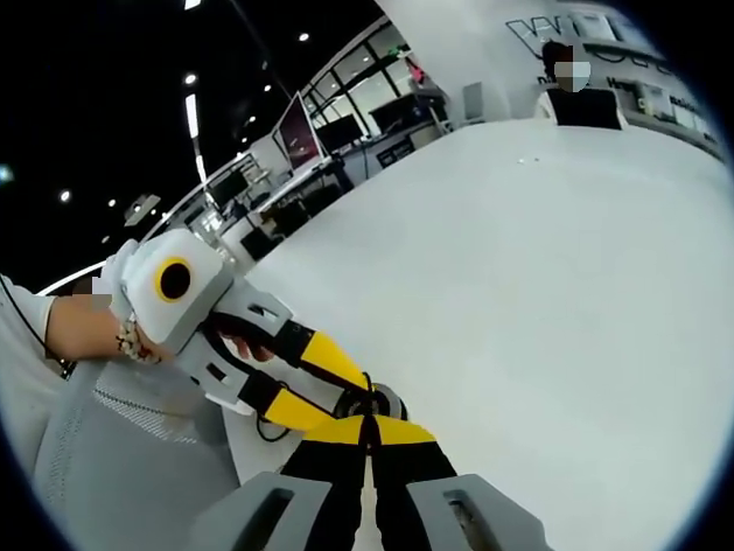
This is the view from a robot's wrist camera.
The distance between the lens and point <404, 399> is 14 centimetres.
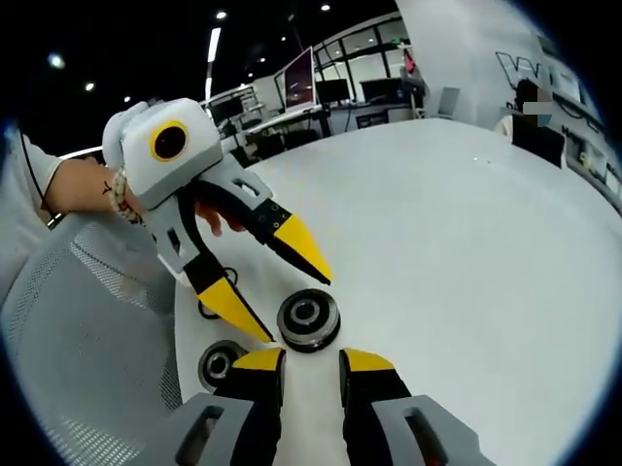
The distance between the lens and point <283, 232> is 13 centimetres.
